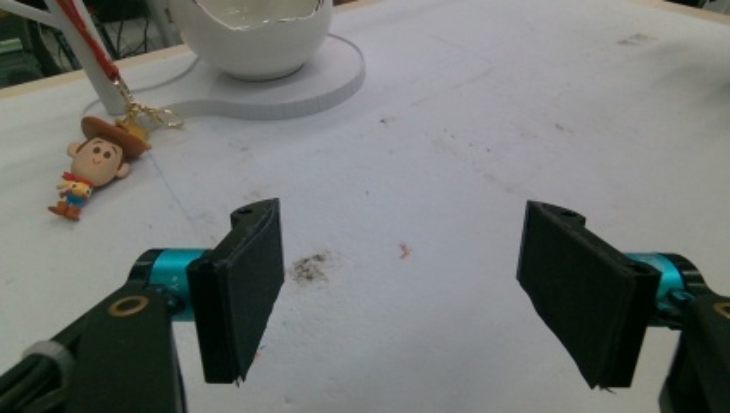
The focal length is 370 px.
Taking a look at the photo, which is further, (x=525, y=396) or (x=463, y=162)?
(x=463, y=162)

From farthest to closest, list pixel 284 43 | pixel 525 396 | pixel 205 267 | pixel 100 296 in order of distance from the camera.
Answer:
pixel 284 43 > pixel 100 296 > pixel 525 396 > pixel 205 267

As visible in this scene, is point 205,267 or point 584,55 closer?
point 205,267

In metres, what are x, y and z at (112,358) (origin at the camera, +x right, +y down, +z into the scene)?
(-0.036, 0.022, 0.053)

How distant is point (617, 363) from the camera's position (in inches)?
2.71

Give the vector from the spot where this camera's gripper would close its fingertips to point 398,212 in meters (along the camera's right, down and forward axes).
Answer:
(0.011, -0.002, 0.123)

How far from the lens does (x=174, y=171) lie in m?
0.267

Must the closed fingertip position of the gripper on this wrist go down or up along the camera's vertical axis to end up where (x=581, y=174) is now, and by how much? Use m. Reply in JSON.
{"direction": "up", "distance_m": 0.029}

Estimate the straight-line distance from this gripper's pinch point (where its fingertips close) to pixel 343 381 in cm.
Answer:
8.7

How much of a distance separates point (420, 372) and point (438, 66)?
0.324m

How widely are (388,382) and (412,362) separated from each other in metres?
0.014

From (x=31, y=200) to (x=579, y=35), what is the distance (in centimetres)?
57.7

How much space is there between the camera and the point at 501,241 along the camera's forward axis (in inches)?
8.61

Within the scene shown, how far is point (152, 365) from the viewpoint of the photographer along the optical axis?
51mm

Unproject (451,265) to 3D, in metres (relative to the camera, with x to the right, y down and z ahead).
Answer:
(0.049, 0.033, 0.205)

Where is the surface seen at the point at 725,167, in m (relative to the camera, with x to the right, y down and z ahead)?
(0.265, -0.027, 0.271)

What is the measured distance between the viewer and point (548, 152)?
283mm

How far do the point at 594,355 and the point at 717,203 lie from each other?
0.255 m

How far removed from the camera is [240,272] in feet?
0.245

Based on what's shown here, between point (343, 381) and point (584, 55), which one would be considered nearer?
point (343, 381)

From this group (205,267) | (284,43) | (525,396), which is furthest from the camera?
(284,43)

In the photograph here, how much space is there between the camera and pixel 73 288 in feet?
0.639

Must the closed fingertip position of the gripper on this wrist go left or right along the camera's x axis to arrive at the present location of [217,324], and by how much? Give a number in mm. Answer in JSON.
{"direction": "left", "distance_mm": 38}

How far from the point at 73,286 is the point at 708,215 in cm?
37.6

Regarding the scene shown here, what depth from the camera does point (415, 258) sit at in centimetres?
20.9

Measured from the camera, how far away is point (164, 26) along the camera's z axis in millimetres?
1710

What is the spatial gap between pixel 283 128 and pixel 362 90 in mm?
93
